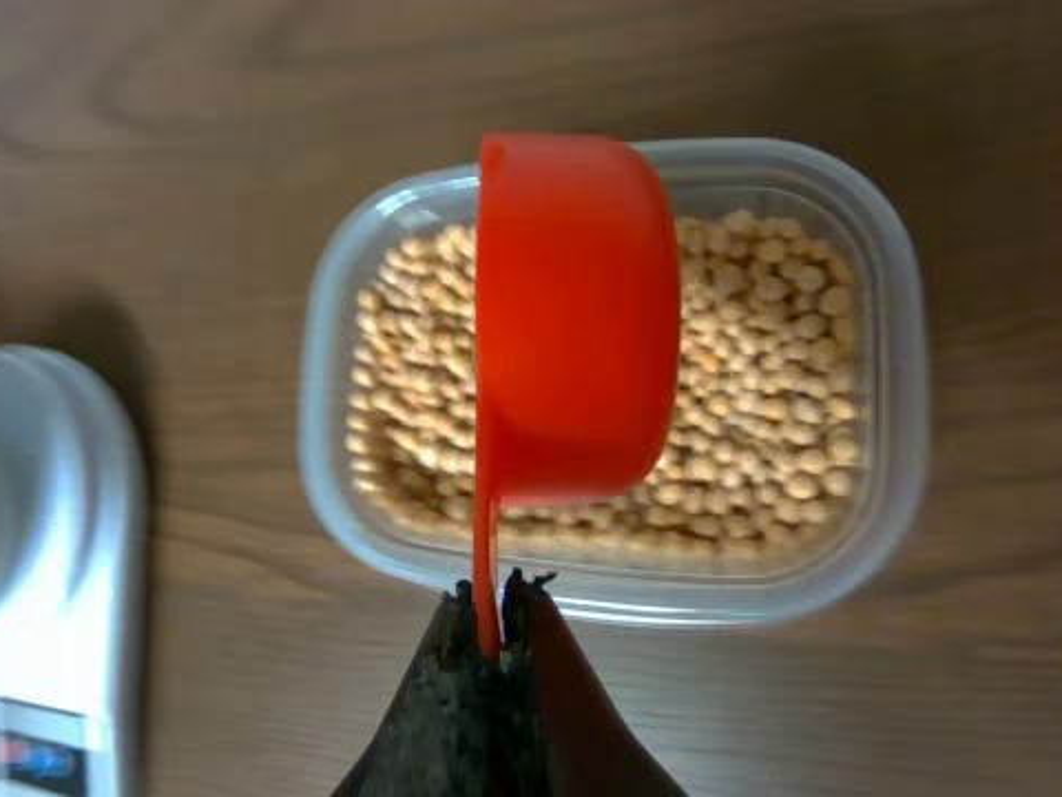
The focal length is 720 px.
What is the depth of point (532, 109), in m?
0.274
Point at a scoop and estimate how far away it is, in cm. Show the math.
Pixel: (578, 251)
Edge pixels: (479, 394), (674, 396)
Span in pixels = √((674 - 479)² + (396 - 394)²) = 195 px
Physical span ≈ 2.8 cm
Depth = focal length · physical span / span in pixels = 720 · 2.8 / 195 = 10.3 cm
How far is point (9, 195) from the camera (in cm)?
39.4
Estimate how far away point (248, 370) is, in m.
0.316
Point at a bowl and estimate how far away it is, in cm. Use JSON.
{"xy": [764, 176], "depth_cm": 17.6}
